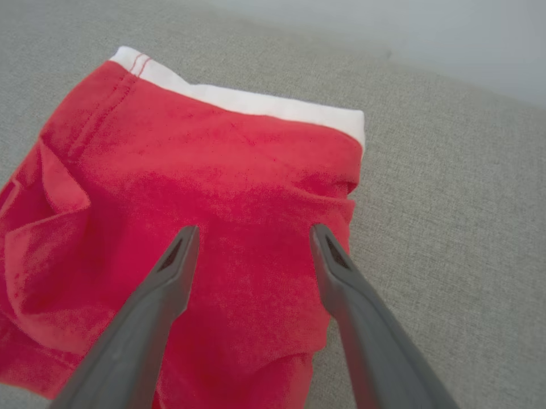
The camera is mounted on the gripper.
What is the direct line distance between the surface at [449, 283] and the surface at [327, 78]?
About 16.7 centimetres
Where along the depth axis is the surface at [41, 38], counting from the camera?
About 25.7 centimetres
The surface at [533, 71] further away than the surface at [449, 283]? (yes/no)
Yes
